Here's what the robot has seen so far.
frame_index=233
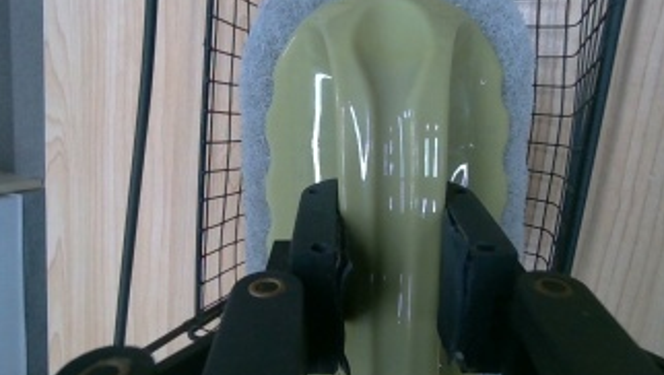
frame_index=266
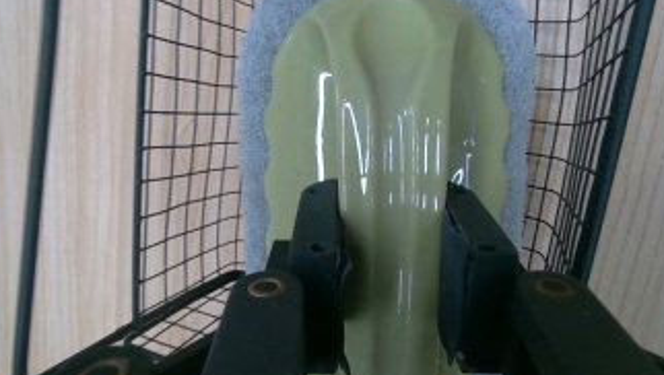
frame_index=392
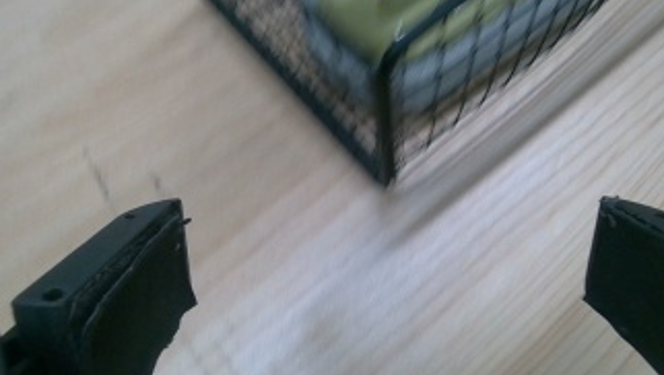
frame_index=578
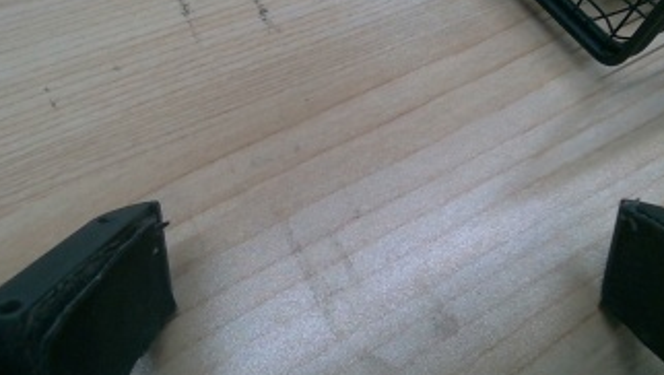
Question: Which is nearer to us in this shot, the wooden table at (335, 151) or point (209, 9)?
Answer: The wooden table at (335, 151).

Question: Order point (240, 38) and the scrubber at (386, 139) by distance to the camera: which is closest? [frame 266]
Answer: The scrubber at (386, 139).

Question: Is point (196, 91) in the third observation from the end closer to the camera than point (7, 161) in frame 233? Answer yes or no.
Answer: Yes.

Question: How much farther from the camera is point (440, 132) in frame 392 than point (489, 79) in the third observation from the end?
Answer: 0.077 metres.

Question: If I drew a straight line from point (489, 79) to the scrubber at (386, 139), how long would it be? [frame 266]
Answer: 0.034 metres.

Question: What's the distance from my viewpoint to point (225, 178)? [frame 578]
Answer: 0.111 metres.

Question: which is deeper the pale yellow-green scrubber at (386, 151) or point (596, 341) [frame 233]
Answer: The pale yellow-green scrubber at (386, 151).

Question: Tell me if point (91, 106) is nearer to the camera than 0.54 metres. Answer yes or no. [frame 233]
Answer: Yes.

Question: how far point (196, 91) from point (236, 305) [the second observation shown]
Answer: 0.193 metres.

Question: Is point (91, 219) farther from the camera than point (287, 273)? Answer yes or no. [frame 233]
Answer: Yes.

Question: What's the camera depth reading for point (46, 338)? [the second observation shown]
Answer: 0.320 metres.

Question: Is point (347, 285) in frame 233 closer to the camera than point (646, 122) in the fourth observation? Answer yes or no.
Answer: Yes.

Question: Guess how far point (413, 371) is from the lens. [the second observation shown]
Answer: 0.090 metres.

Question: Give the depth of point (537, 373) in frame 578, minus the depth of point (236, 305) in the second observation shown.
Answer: 0.022 metres.

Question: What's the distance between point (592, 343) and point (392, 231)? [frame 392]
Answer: 0.075 metres.

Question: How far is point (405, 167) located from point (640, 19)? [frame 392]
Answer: 0.118 metres.

